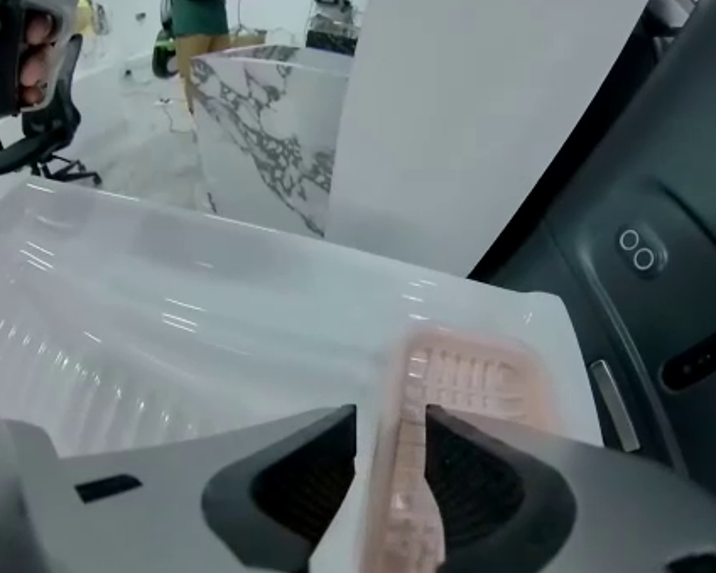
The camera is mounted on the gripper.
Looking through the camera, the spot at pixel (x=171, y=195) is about 1315 millimetres away.
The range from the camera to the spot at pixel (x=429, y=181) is 279 millimetres.
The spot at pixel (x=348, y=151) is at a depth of 272 millimetres.
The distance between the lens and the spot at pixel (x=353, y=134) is 255 millimetres.
